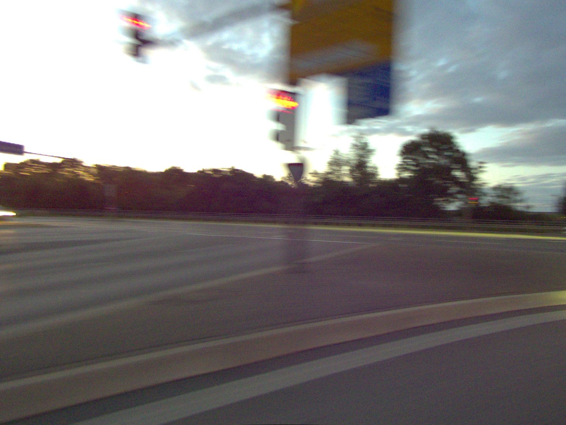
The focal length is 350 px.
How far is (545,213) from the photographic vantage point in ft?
146

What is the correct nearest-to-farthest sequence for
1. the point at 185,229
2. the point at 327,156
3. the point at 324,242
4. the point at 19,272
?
the point at 19,272
the point at 324,242
the point at 185,229
the point at 327,156

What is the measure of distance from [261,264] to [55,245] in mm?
9768

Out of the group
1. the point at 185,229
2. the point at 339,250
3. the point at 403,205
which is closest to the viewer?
the point at 339,250

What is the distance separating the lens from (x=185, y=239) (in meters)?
17.0

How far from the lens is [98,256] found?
10654 millimetres

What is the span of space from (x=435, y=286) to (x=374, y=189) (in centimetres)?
4031

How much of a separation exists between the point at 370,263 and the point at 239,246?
21.9 feet

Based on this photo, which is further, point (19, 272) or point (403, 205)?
point (403, 205)

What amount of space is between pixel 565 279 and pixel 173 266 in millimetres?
8787

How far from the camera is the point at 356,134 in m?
6.31

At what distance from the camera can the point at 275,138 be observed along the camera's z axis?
6.83 m

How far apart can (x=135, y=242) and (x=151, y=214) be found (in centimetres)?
3682

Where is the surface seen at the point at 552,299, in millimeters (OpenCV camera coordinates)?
(4485, 1398, 5763)

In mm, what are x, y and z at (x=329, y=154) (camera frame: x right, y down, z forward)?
(6576, -7848, 49325)

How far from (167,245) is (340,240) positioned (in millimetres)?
8441

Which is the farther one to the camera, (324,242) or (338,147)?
(338,147)

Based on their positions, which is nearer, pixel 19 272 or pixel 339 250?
pixel 19 272

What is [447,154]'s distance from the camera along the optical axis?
39.4 m

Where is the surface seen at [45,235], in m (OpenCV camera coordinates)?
(-12.12, 1.14, 17.90)

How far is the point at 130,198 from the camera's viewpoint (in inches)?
2370

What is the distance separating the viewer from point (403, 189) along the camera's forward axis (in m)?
41.8

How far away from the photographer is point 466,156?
4138 centimetres
